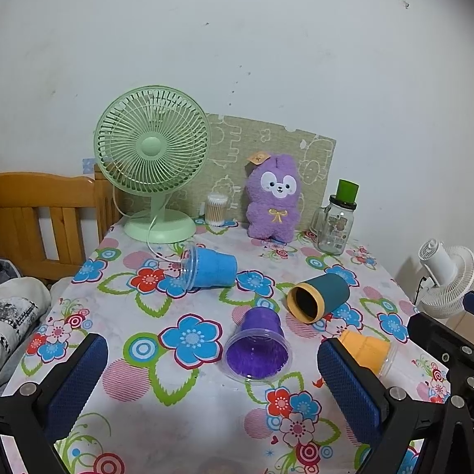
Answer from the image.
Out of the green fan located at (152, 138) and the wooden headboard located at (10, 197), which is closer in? green fan
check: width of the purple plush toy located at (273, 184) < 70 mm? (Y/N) N
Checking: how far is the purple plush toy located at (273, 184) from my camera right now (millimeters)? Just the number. 573
